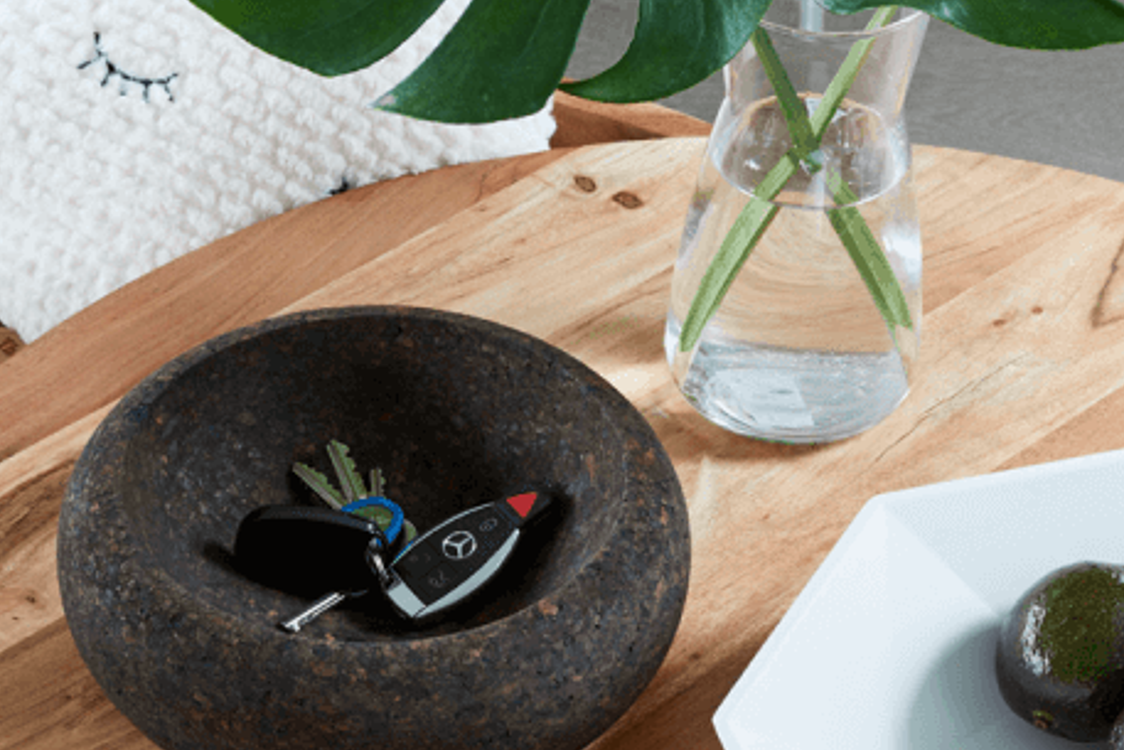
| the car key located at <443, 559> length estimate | 5 inches. |
